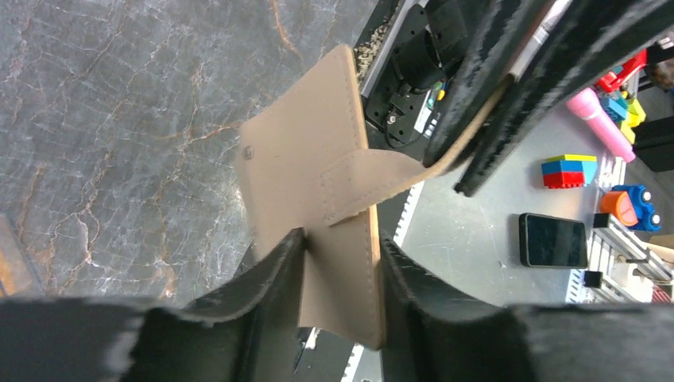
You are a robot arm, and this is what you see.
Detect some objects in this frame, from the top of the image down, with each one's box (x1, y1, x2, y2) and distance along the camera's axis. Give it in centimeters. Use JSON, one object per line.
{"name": "pink marker", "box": [566, 88, 635, 162], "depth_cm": 60.2}
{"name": "toy building block", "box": [600, 97, 628, 123], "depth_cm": 65.2}
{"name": "toy building block", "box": [627, 99, 646, 123], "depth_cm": 72.0}
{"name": "toy building block", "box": [619, 121, 636, 145], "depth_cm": 67.8}
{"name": "toy building block", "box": [541, 160, 583, 175], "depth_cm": 54.5}
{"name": "toy building block", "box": [581, 161, 598, 185], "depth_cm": 58.0}
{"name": "toy building block", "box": [543, 172, 585, 189], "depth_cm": 54.6}
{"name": "toy building block", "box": [612, 185, 660, 232], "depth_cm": 62.6}
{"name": "toy building block", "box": [600, 191, 638, 227], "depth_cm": 61.6}
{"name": "black smartphone", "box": [519, 213, 588, 268], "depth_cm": 52.8}

